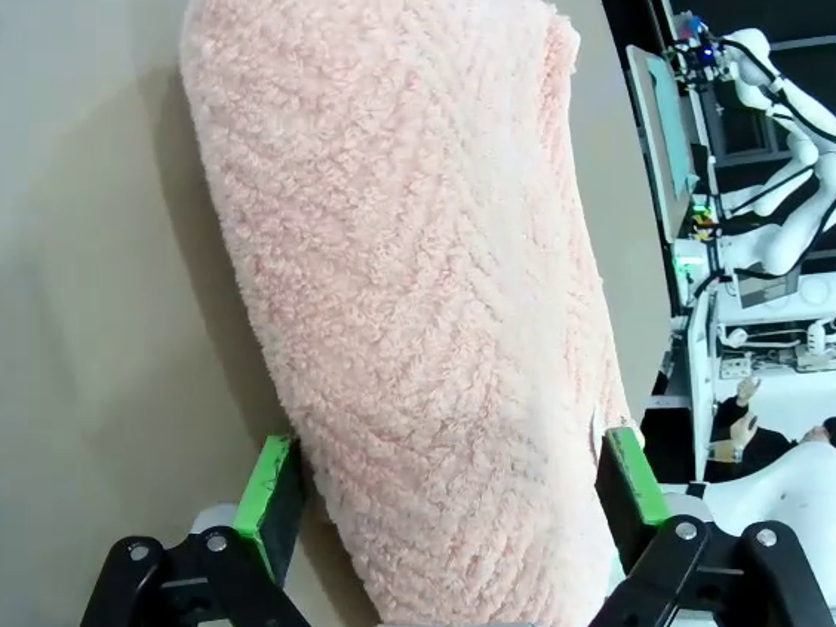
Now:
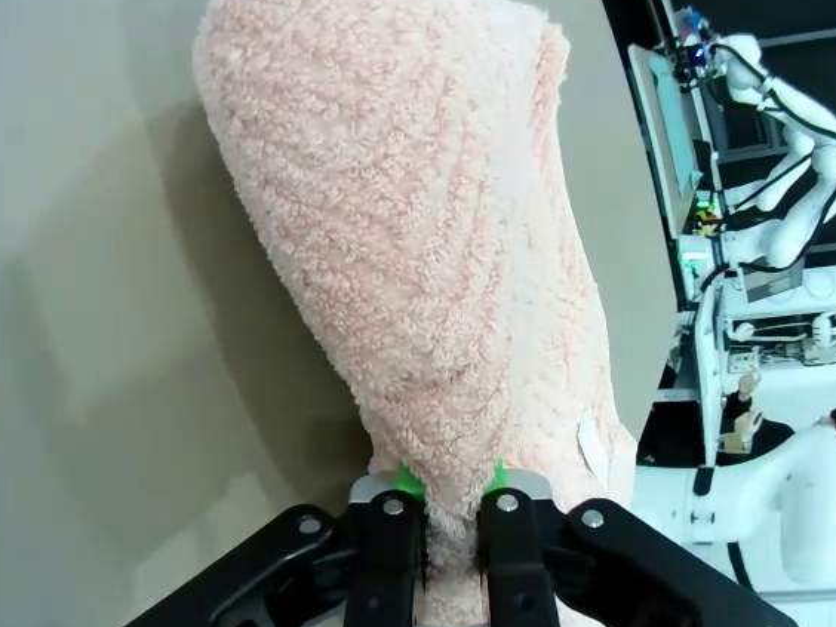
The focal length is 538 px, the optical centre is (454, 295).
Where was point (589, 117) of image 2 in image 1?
[583, 115]
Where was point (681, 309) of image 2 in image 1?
[674, 313]
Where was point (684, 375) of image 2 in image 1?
[675, 382]
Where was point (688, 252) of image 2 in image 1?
[683, 257]
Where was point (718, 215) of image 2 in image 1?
[714, 220]
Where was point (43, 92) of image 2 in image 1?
out of view
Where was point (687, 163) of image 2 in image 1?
[683, 167]
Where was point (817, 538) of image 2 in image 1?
[811, 559]
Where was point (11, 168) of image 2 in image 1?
out of view
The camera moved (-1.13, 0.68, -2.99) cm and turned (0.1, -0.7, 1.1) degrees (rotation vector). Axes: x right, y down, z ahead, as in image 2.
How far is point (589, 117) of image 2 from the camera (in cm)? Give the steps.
Same point in image 1: (583, 115)
Lens distortion: too large to triangulate
Estimated depth ≈ 50.3 cm
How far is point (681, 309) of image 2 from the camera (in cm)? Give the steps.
Same point in image 1: (674, 313)
Lens distortion: too large to triangulate
Estimated depth ≈ 160.9 cm
